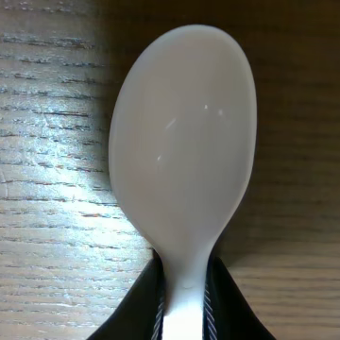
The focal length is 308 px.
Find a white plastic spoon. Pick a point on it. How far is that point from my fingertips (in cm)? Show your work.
Where the fingertips would meet: pixel (181, 281), depth: about 9.5 cm
White plastic spoon: pixel (180, 142), depth: about 6.9 cm
Ahead = object depth - fingertip depth = 6.9 - 9.5 = -2.6 cm
Right of the fingertips: about 0.0 cm
Down from the fingertips: about -4.1 cm
Straight-line distance = sqrt(ahead^2 + right^2 + down^2) = sqrt((-2.6)^2 + 0.0^2 + (-4.1)^2) = 4.9 cm
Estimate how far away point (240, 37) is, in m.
0.063
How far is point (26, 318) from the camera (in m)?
0.113
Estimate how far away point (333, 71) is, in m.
0.067
